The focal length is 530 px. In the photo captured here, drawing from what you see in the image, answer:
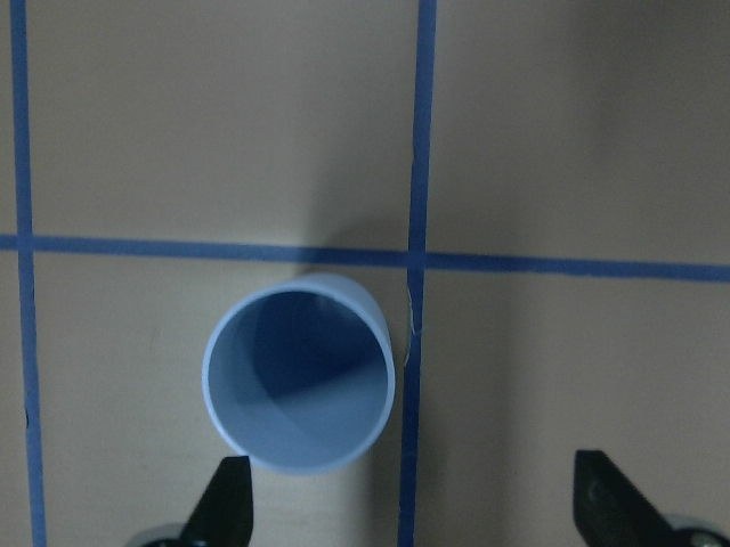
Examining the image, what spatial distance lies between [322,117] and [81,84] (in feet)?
0.491

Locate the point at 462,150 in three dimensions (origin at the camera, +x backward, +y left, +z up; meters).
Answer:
(-0.315, -0.052, 0.072)

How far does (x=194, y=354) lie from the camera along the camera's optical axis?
34.3 cm

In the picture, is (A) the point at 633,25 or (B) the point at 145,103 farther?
(B) the point at 145,103

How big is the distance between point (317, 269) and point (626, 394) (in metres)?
0.206

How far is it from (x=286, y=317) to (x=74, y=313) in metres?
0.139

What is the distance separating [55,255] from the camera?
34.1cm

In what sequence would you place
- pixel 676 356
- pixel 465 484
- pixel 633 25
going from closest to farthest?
pixel 633 25
pixel 676 356
pixel 465 484

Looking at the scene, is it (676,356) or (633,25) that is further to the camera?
(676,356)

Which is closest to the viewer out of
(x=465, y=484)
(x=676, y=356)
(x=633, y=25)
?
(x=633, y=25)

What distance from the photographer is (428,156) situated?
0.318 metres

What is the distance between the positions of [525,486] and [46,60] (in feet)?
1.310

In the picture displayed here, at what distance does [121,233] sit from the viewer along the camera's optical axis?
1.107 feet

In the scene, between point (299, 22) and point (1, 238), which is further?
point (1, 238)

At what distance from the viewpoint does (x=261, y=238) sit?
33.0cm

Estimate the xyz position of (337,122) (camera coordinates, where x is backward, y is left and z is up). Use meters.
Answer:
(-0.318, 0.022, 0.089)

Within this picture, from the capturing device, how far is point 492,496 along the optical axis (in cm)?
34.6

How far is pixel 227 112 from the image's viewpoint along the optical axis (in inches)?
12.67

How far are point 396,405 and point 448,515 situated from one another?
0.083 metres

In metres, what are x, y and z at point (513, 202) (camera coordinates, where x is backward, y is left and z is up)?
(-0.317, -0.083, 0.041)

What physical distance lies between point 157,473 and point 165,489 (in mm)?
12

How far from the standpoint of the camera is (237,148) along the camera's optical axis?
0.325 metres

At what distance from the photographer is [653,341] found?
1.053ft
